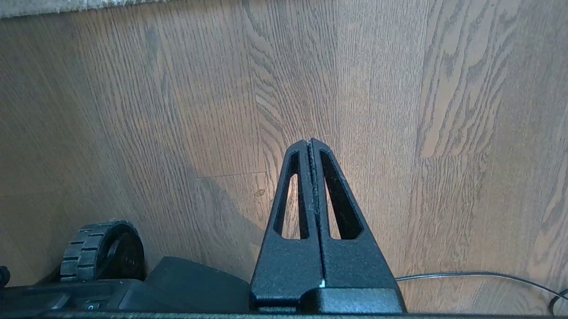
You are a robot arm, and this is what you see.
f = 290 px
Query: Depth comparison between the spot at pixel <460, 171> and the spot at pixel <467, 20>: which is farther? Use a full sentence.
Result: Comparing the spot at pixel <467, 20> and the spot at pixel <460, 171>, the more distant object is the spot at pixel <460, 171>.
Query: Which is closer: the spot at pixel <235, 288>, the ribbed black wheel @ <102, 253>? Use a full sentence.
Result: Weighing the spot at pixel <235, 288> against the ribbed black wheel @ <102, 253> for camera distance, the nearer is the ribbed black wheel @ <102, 253>.
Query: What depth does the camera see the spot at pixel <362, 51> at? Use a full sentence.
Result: In camera coordinates, the spot at pixel <362, 51> has a depth of 41.0 centimeters.
